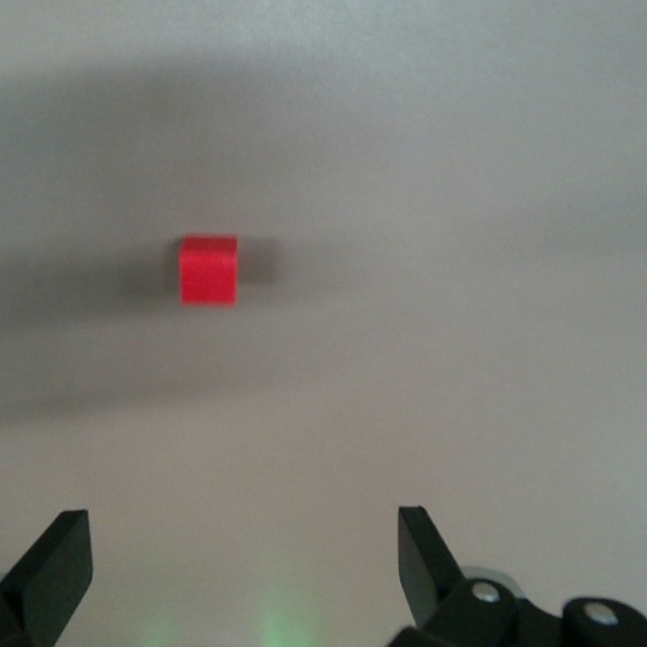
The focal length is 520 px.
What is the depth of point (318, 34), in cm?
29.2
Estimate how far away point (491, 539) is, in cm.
50.8
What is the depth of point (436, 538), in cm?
12.8
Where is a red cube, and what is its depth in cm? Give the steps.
Pixel: (209, 256)
Opposite edges: (208, 236), (208, 305)
Apparent span = 305 - 236 = 69 px
True span ~ 4.5 cm
Distance = focal length * true span / apparent span = 520 * 4.5 / 69 = 33.9 cm
